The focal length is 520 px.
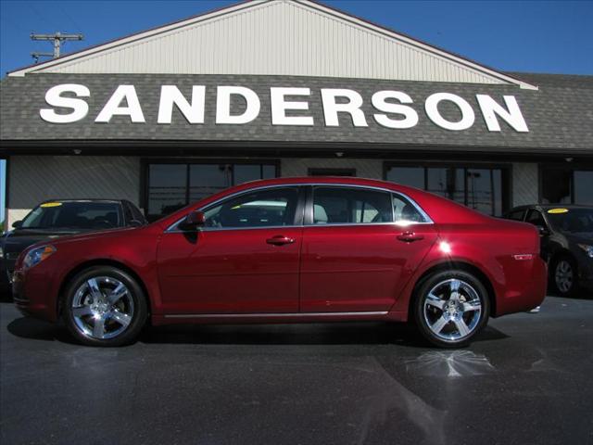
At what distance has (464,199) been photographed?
43.4 feet

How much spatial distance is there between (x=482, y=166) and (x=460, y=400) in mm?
10626

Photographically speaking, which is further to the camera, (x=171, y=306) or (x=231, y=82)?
(x=231, y=82)

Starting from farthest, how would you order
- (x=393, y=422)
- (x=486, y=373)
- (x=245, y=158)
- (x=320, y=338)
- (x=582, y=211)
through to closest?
(x=245, y=158), (x=582, y=211), (x=320, y=338), (x=486, y=373), (x=393, y=422)

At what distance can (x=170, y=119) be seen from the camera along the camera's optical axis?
1170 cm

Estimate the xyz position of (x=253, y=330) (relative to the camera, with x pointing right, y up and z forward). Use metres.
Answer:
(-0.46, -1.15, 5.53)

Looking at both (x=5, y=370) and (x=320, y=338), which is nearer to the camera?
(x=5, y=370)

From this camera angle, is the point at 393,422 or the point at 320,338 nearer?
the point at 393,422

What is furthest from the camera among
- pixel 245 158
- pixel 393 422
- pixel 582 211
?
pixel 245 158

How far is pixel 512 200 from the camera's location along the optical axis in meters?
13.1

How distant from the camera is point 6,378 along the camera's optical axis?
13.1ft

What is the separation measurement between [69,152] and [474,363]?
33.6 feet

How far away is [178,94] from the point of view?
12.3m

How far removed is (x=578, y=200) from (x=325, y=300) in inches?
452

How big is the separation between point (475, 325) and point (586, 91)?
38.1ft

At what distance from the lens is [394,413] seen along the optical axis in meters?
3.32

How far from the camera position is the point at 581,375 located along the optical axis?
4086mm

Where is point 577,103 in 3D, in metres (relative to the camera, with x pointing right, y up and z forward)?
(7.19, 3.05, 13.30)

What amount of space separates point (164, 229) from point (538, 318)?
454 cm

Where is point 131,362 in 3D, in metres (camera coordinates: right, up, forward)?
(-1.38, -1.17, 4.35)

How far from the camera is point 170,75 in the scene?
12.9 metres

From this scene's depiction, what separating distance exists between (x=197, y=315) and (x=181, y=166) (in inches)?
328

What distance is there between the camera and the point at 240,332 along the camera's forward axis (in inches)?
214
